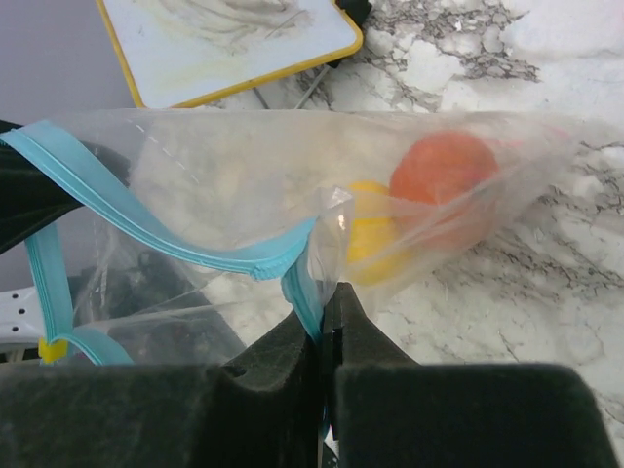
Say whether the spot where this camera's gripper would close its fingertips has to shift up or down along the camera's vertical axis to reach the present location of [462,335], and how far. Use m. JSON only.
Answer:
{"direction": "down", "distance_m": 0.062}

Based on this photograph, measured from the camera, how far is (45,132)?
0.461ft

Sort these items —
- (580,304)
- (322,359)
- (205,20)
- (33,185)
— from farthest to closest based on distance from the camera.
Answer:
(205,20) > (580,304) > (33,185) > (322,359)

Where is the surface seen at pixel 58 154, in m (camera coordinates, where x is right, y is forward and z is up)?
(-0.079, 0.139, 0.025)

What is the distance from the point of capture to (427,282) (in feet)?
1.15

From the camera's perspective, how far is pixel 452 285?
336 mm

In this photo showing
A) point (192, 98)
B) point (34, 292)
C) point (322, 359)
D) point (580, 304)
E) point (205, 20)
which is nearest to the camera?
point (322, 359)

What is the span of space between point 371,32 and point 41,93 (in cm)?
49.8

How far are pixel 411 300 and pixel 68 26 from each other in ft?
1.98

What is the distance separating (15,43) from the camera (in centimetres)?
59.2

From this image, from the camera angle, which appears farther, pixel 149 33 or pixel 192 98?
pixel 149 33

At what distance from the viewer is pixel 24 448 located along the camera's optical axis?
0.105ft

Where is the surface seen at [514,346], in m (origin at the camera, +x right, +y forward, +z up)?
(0.150, 0.300, -0.084)

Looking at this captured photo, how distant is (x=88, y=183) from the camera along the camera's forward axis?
5.49 inches

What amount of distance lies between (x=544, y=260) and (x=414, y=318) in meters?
0.12

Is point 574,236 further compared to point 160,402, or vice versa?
point 574,236

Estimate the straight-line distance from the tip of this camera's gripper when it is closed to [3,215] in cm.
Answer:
12.4

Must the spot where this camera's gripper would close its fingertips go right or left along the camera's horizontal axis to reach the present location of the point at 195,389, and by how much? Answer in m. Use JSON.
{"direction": "left", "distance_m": 0.016}

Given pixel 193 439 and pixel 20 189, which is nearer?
pixel 193 439

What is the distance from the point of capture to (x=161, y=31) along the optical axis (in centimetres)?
40.7

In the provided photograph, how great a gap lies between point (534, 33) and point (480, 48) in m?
0.04

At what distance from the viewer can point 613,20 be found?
0.888 ft

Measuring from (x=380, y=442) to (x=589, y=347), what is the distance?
304mm

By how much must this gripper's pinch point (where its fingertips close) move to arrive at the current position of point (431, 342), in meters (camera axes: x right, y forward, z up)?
(0.093, 0.196, -0.072)

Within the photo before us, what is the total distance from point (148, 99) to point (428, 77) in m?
0.24

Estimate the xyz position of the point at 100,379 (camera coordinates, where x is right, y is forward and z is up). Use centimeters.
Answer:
(-1.7, 3.5, -1.2)

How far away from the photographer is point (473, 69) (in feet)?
1.11
